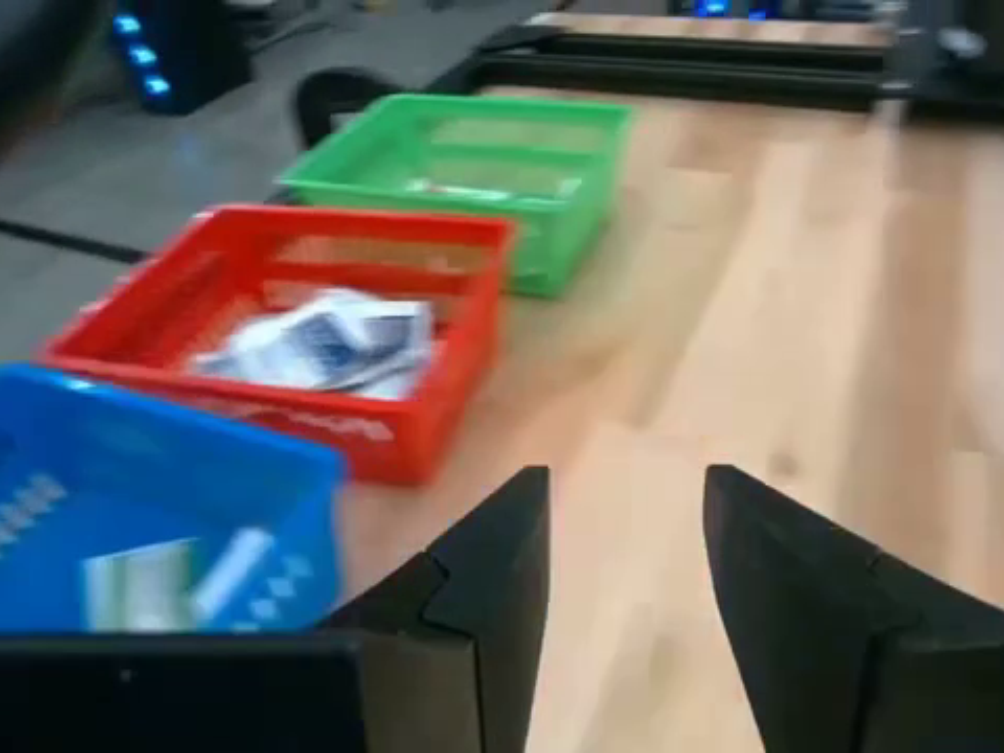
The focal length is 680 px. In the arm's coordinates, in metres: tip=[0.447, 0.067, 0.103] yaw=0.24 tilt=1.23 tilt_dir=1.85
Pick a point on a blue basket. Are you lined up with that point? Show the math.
Blue basket: at (74, 513)
Spot straight below the gripper: below the image
Gap right in the image ≈ -0.213 m
Gap up in the image ≈ 0.094 m
Image right, in the arm's axes = (cos(yaw), sin(yaw)) = (cos(0.24), sin(0.24)) = (0.971, 0.238)
Image up, in the arm's axes = (-sin(yaw), cos(yaw)) = (-0.238, 0.971)
Move = gap right · image right + gap up · image up = -0.213 · (0.971, 0.238) + 0.094 · (-0.238, 0.971) = (-0.229, 0.041) m
Goal = tip + move = (0.447, 0.067) + (-0.229, 0.041) = (0.218, 0.108) m
Length of the move = √((-0.229)² + 0.041²) = 0.233 m
Lined up (within 0.02 m)? 0.233 ≥ 0.02, so no
